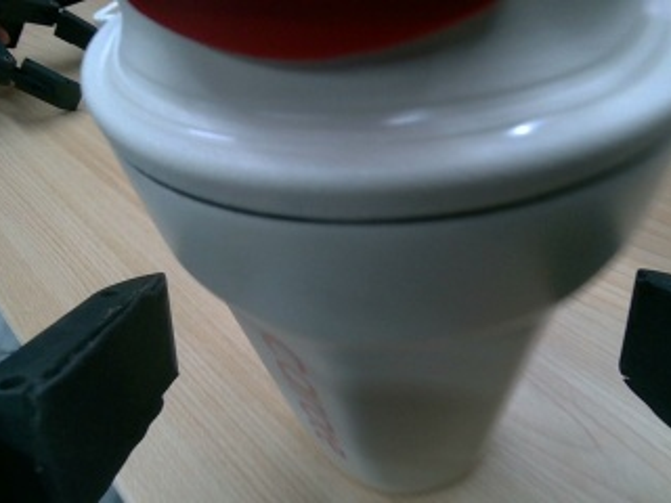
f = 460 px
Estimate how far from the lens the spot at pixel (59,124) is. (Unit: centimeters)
I'd estimate 35.1 cm.
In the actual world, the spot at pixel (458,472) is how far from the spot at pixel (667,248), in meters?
Just about 0.150 m.
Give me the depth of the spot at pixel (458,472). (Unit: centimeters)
About 14.4 cm from the camera.
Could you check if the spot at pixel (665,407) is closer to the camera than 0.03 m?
no
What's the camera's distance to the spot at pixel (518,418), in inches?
Its depth is about 6.4 in.
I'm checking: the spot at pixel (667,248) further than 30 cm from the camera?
no
